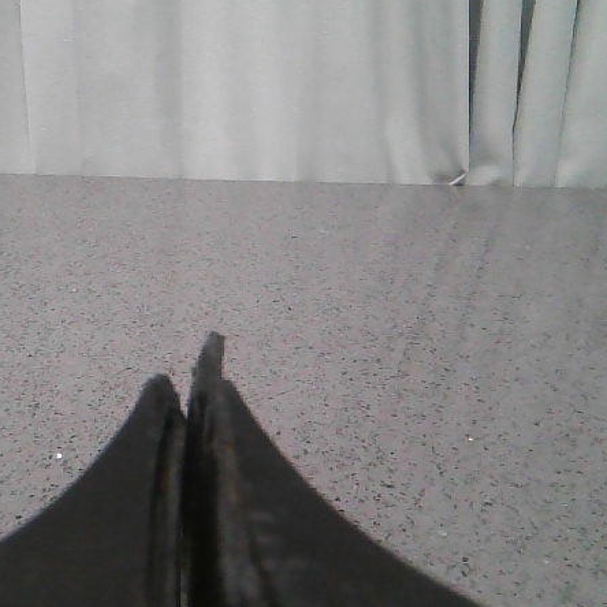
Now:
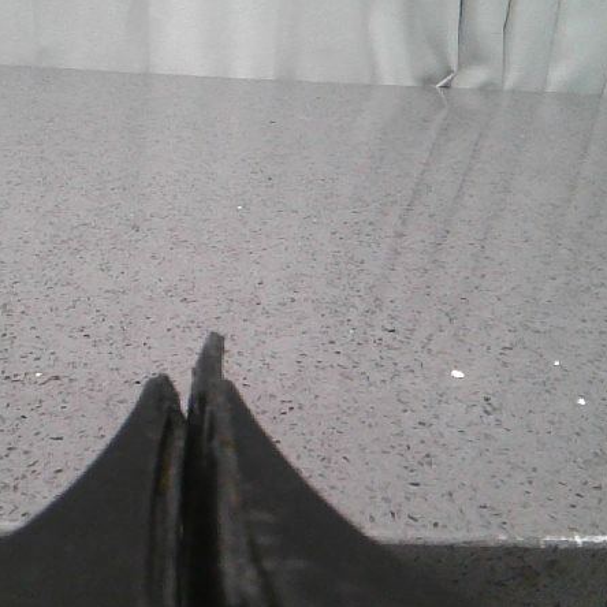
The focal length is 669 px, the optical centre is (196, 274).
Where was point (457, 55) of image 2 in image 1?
[468, 156]
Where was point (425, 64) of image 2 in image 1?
[439, 165]
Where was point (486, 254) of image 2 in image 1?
[477, 395]
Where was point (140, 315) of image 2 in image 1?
hidden
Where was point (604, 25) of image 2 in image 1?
out of view
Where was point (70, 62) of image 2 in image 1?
[111, 170]
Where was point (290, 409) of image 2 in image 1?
hidden
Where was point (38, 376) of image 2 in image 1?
hidden
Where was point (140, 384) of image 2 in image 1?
hidden
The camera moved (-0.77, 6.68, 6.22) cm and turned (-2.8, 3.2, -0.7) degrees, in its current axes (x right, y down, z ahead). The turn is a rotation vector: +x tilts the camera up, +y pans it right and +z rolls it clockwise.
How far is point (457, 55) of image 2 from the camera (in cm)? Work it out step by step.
Same point in image 1: (468, 156)
Lens distortion: small
Without the rotation = (468, 156) rotated by (2.8, -3.2, 0.7) degrees = (429, 128)
Parallax in y = 128 − 55 = 73 px
Pixels from centre = 128 − 274 = -146 px
Depth = (focal length × move down − pixels from centre × move ahead) ÷ parallax = (669 × 6.68 − (-146) × 6.22) ÷ 73 = (4468.92 − (-908.12)) ÷ 73 = 5377.04 ÷ 73 = 73.7 cm
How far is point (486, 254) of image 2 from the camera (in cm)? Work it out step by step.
Same point in image 1: (477, 395)
Lens distortion: small
Without the rotation = (477, 395) rotated by (2.8, -3.2, 0.7) degrees = (431, 362)
Parallax in y = 362 − 254 = 108 px
Pixels from centre = 362 − 274 = 88 px
Depth = (focal length × move down − pixels from centre × move ahead) ÷ parallax = (669 × 6.68 − 88 × 6.22) ÷ 108 = (4468.92 − 547.36) ÷ 108 = 3921.56 ÷ 108 = 36.3 cm
